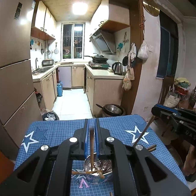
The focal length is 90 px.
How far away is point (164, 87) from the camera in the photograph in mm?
1343

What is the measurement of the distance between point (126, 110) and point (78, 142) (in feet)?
5.079

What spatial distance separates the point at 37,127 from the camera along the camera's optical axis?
1.484ft

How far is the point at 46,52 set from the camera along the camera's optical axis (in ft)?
7.753

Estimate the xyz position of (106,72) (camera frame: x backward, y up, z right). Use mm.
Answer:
(-1627, 468, 162)

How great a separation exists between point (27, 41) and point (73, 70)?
2003mm

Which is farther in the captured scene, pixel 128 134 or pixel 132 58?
pixel 132 58

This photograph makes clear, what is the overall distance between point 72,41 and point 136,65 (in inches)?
98.05

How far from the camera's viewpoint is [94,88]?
4.585 feet

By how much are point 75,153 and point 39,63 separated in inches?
110.13

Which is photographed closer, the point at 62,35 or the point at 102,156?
the point at 102,156

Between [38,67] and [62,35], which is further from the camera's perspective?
[62,35]

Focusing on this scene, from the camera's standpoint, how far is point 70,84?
272.8 centimetres

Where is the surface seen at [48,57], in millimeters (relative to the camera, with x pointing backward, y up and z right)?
(-2459, 1313, -1572)

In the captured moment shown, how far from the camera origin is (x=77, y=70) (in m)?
2.559

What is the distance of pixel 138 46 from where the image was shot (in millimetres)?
1000

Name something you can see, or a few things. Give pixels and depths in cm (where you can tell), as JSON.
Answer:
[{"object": "blue star mat", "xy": [55, 132], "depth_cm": 44.2}, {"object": "brown chopstick", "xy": [91, 144]}, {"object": "round metal holder", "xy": [93, 179], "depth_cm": 19.3}, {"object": "bin", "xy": [50, 116], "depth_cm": 124.1}]

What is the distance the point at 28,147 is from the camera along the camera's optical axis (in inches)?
12.48
